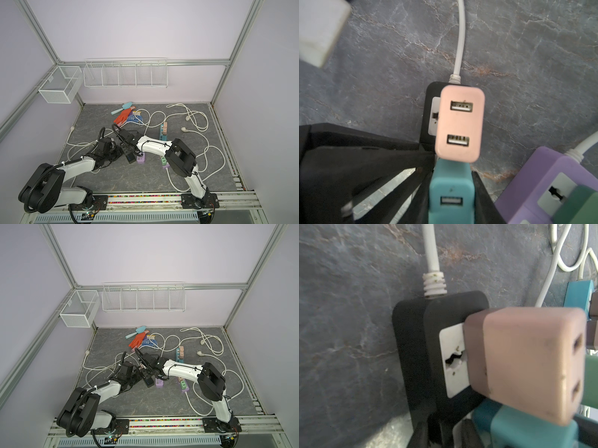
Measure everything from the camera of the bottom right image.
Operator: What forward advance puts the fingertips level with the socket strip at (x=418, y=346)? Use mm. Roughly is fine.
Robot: Roughly 10 mm ahead of the tips.
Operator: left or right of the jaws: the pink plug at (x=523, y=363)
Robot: Right for the pink plug at (x=523, y=363).
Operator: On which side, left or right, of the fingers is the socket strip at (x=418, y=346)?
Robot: My answer: left.
